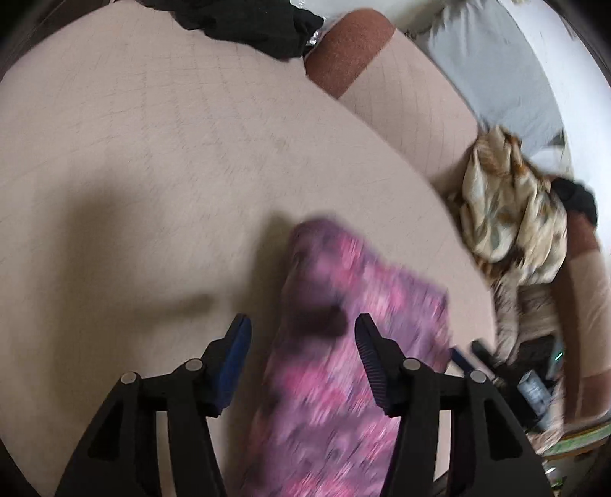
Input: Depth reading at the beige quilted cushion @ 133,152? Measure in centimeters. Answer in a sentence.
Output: The camera is 14.1cm from the beige quilted cushion @ 133,152.
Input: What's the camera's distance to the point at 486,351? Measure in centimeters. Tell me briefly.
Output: Maybe 15.9cm.
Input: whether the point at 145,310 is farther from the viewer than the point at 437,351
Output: no
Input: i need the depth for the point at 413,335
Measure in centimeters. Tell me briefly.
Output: Roughly 18.3cm from the viewpoint.
